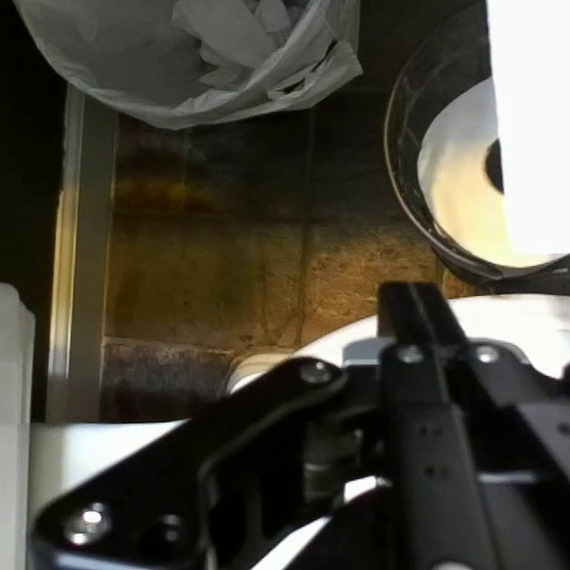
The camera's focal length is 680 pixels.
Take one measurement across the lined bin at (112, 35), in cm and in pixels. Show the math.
Real size ≈ 27.4 cm
Edges: (21, 17), (358, 17)
Apparent size = 358 − 21 = 337 px
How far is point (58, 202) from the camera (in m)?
0.77
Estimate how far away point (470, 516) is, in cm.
7.8
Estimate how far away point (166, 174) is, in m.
0.81
